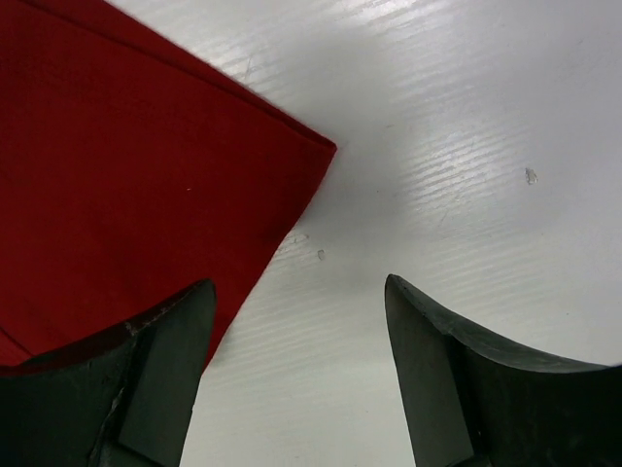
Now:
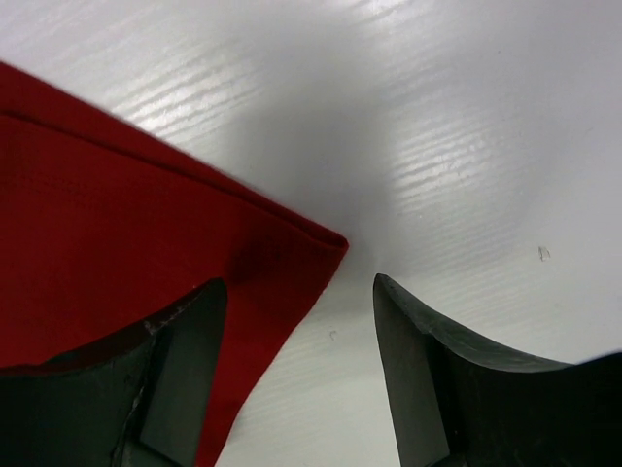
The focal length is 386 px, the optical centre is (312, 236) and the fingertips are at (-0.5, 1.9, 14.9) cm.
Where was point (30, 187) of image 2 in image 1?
[40, 78]
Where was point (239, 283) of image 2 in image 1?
[232, 188]
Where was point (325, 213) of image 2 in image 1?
[316, 115]
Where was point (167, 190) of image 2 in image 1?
[166, 85]
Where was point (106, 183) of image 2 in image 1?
[110, 76]
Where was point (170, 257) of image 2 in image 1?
[168, 157]
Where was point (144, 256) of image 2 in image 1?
[143, 155]
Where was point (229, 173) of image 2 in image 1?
[227, 72]
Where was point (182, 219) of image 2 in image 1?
[179, 116]
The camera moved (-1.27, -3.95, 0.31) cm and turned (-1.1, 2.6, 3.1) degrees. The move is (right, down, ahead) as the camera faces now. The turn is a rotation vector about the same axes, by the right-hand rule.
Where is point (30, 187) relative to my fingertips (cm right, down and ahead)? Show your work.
In image 1: (40, 78)
Lens distortion: small
With the camera's turn undone = (40, 78) rotated by (1.1, -2.6, -3.1) degrees = (2, 80)
Shift in y = 80 - 187 = -107 px
Pixels from centre = 80 - 236 = -156 px
Depth = (focal length * move down - pixels from centre * move ahead) / shift = (386 * (-3.95) - (-156) * 0.31) / (-107) = (-1524.7 - (-48.36)) / (-107) = -1476.34 / (-107) = 13.8 cm
Right of the camera: about -10.3 cm
Down from the camera: about -1.8 cm
Offset = (right, down, depth) - fingertips = (-10.3, -1.8, 13.8) - (-0.5, 1.9, 14.9) = (-9.8, -3.7, -1.1) cm
Would closing now pinch that exact spot? no
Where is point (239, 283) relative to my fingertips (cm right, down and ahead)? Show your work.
In image 1: (232, 188)
Lens distortion: small
With the camera's turn undone = (232, 188) rotated by (1.1, -2.6, -3.1) degrees = (211, 185)
Shift in y = 185 - 283 = -98 px
Pixels from centre = 185 - 236 = -51 px
Depth = (focal length * move down - pixels from centre * move ahead) / shift = (386 * (-3.95) - (-51) * 0.31) / (-98) = (-1524.7 - (-15.81)) / (-98) = -1508.89 / (-98) = 15.4 cm
Right of the camera = (x - centre x) * depth / focal length = (239 - 312) * 15.4 / 386 = -2.9 cm
Down from the camera = (y - centre y) * depth / focal length = (283 - 236) * 15.4 / 386 = 1.9 cm
Offset = (right, down, depth) - fingertips = (-2.9, 1.9, 15.4) - (-0.5, 1.9, 14.9) = (-2.4, 0.0, 0.5) cm
Would closing now pinch that exact spot? maybe
